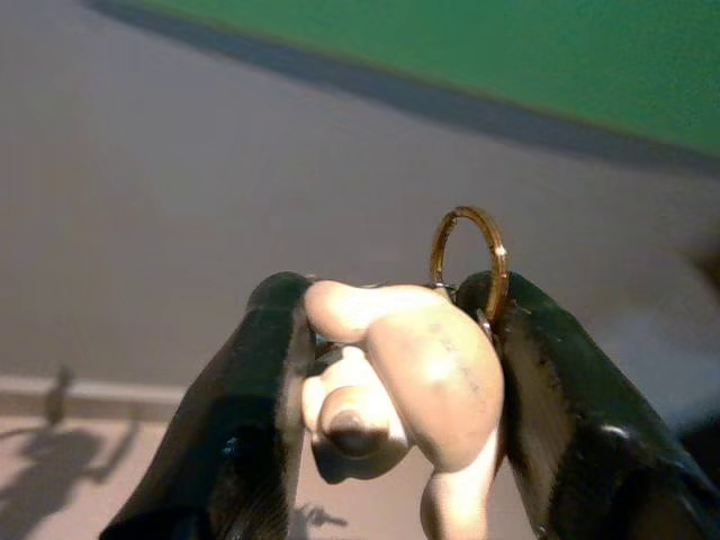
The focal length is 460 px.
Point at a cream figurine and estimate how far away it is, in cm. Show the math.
Position in the image: (416, 377)
Endpoints: (302, 408), (500, 413)
Size in the image = sqrt((500 - 302)^2 + (413 - 408)^2) = 198 px
Real size ≈ 3.1 cm
Depth = focal length * real size / size in the image = 460 * 3.1 / 198 = 7.2 cm
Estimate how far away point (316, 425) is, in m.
0.072
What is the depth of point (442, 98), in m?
0.316
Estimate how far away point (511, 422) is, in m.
0.074
